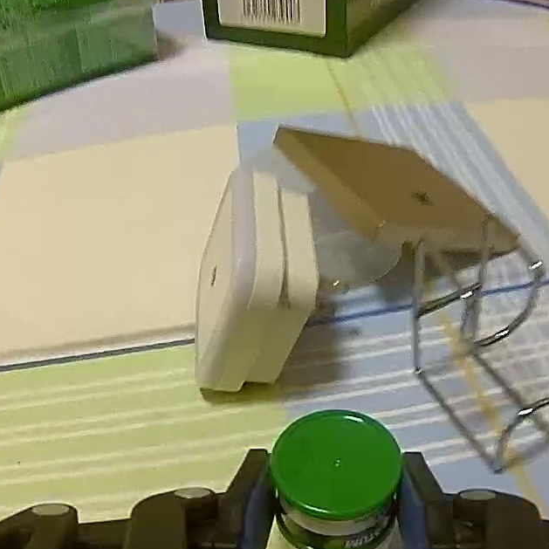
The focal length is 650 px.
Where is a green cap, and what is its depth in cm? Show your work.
Pixel: (338, 463)
Endpoints: (270, 460), (400, 470)
Span in pixels = √((400 − 270)² + (470 − 460)²) = 130 px
Physical span ≈ 2.8 cm
Depth = focal length × physical span ÷ span in pixels = 650 × 2.8 ÷ 130 = 14.0 cm
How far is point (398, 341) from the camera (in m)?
0.25
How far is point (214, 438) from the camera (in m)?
0.22
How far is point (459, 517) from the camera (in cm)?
11.0
